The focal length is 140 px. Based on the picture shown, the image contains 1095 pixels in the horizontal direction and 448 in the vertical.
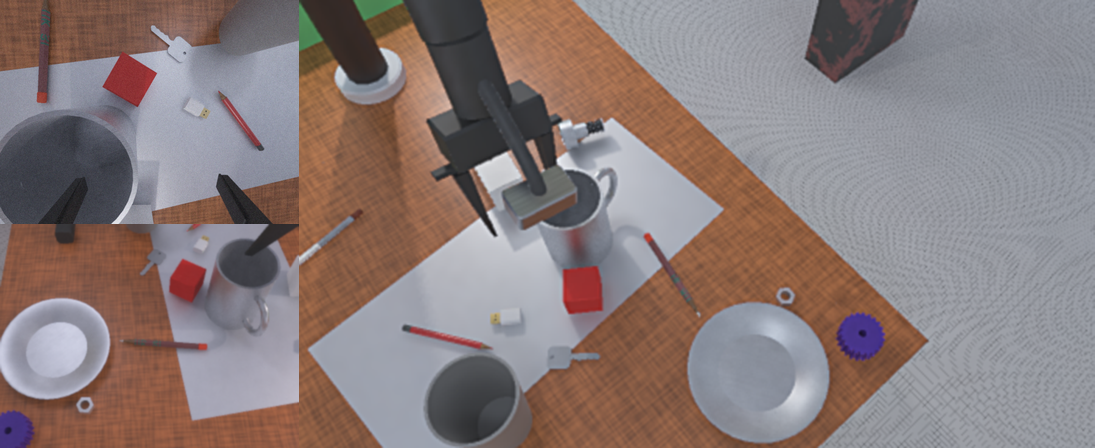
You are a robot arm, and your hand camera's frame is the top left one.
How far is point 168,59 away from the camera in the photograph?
18.4cm

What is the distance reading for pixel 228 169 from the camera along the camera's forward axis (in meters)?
0.205

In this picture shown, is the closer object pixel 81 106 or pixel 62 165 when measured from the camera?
pixel 62 165

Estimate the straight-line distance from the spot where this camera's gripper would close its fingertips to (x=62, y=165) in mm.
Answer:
107

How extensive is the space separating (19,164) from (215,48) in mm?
230

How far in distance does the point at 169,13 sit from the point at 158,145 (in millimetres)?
171

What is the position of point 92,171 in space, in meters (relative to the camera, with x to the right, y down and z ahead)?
(-0.066, 0.068, 0.163)

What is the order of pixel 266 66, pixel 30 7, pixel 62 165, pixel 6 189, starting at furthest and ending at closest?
pixel 266 66 → pixel 30 7 → pixel 62 165 → pixel 6 189

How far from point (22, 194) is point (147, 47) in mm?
180

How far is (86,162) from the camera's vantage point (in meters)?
0.175

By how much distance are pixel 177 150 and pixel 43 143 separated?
14.9 cm

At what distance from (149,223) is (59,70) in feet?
0.685

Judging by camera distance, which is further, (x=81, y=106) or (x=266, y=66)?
(x=266, y=66)

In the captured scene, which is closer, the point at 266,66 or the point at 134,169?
the point at 134,169

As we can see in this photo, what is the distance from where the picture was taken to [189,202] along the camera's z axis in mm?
202

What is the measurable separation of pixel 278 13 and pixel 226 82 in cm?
9.2

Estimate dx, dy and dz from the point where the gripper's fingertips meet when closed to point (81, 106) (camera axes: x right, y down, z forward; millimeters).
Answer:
(-86, -45, 99)

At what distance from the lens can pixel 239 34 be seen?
15.3 centimetres

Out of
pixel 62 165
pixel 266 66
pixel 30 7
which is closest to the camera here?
pixel 62 165

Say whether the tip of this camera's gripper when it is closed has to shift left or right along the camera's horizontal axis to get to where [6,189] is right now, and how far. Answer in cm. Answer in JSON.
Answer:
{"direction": "left", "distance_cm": 8.4}

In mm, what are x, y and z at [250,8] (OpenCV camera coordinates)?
(92, -95, 130)

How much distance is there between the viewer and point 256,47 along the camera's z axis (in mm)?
156

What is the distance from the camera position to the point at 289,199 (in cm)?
22.0

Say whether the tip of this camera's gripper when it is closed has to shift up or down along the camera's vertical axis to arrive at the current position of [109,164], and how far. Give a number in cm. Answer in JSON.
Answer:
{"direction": "down", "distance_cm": 2.9}

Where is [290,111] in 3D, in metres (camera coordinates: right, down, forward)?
(0.207, 0.000, 0.209)

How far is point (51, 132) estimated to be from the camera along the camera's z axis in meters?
0.121

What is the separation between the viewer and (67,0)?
0.167m
